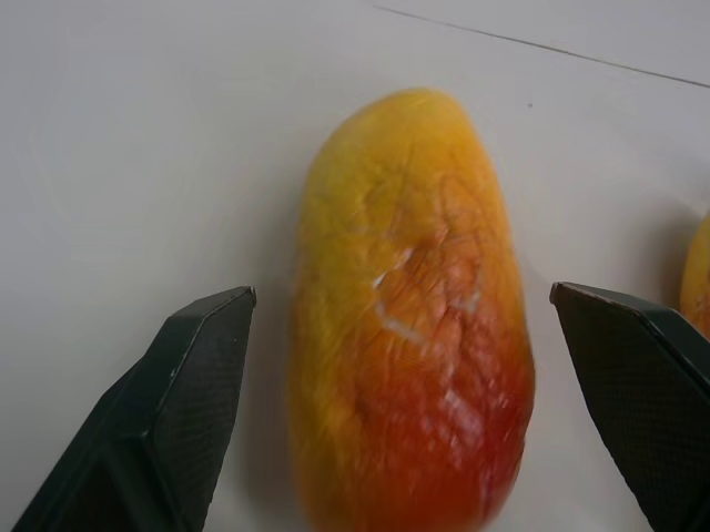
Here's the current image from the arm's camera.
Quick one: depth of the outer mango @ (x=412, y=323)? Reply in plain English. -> Looks like 7.5 centimeters.
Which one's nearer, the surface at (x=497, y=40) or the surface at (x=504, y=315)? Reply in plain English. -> The surface at (x=504, y=315).
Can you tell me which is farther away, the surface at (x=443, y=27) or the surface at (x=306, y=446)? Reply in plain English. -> The surface at (x=443, y=27) sits farther back.
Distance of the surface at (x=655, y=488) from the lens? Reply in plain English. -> Its depth is about 6.7 centimeters.
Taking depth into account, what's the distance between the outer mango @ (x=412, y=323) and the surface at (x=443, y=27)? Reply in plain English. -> Close to 16.0 centimeters.
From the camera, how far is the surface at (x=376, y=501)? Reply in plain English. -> About 6.9 centimeters.
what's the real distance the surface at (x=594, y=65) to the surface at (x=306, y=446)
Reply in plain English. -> Straight line: 19.5 centimeters.
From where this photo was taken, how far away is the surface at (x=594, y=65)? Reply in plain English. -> It's 18.4 centimeters away.
